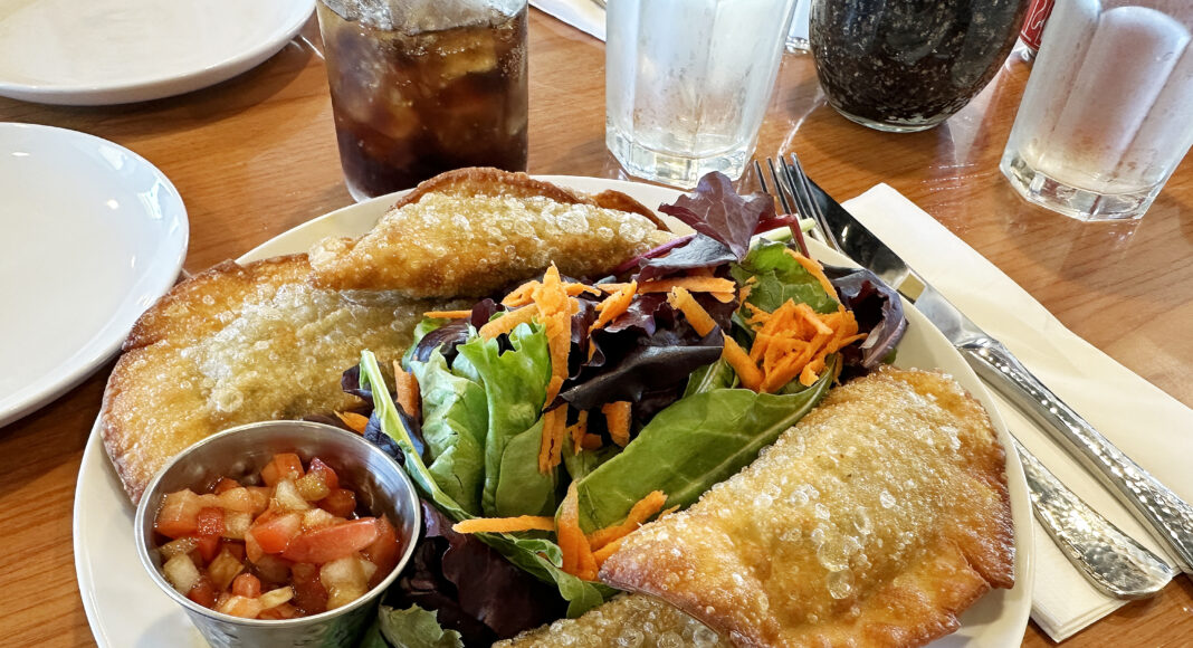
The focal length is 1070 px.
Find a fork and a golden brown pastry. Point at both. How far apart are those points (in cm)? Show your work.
Fork: at (1044, 488), depth ≈ 32.8 cm
Golden brown pastry: at (486, 237), depth ≈ 33.4 cm
Gap in the image plane ≈ 18.9 cm
Depth gap = 33.4 − 32.8 = 0.6 cm
Straight-line distance = √(gap in the image plane² + depth gap²) = √(18.9² + 0.6²) = 18.9 cm
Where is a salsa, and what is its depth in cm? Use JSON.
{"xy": [274, 543], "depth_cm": 26.3}
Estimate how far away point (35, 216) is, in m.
0.390
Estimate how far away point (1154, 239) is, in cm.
45.7
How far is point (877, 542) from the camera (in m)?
0.276
